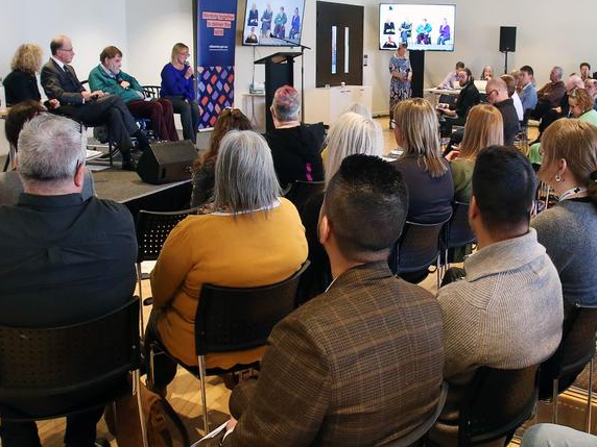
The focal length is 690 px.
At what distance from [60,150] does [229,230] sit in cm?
59

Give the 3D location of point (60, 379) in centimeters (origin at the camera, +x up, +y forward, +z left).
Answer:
(-46, 215, 70)

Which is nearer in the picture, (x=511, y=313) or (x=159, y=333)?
(x=511, y=313)

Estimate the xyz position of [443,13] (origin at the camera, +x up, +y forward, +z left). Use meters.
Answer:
(4.77, 15.13, -3.28)

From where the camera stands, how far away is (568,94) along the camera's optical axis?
927 centimetres

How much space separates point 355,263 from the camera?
157 cm

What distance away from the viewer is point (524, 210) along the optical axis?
1.89 meters

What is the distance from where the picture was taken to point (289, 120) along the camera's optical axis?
14.7 ft

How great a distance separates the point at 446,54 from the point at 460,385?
48.4 ft

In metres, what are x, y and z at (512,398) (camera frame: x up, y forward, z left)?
(-0.49, 1.93, -0.61)

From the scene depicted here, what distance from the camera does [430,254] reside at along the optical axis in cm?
357

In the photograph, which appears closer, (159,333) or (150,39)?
(159,333)

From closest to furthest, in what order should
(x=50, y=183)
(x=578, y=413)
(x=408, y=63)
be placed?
(x=50, y=183)
(x=578, y=413)
(x=408, y=63)

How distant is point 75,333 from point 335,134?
197 centimetres

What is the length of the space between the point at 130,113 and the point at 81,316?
18.5 ft

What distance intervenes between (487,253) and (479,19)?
47.3 ft

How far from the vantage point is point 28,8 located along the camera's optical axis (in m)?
8.14

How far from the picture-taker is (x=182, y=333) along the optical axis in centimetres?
250

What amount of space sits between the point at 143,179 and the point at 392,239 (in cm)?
524

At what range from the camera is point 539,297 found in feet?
6.16

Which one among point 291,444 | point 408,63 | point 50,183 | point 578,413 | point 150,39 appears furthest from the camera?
point 408,63

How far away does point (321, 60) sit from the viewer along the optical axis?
1357 cm

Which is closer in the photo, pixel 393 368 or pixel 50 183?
pixel 393 368
